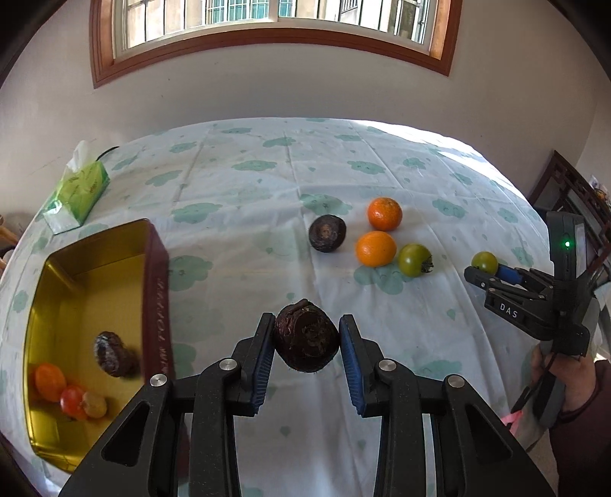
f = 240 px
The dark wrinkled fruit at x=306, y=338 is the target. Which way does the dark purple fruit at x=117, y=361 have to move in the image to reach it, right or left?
right
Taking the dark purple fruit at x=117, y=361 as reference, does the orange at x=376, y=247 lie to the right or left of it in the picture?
right
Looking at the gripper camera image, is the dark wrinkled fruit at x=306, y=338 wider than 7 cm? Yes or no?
no
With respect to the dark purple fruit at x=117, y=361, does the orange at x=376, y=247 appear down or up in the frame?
up
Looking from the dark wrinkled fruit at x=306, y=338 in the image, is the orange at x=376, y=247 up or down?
up
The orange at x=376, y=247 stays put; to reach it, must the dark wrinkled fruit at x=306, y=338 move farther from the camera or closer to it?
farther
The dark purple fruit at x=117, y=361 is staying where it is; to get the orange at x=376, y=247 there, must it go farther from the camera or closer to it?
closer
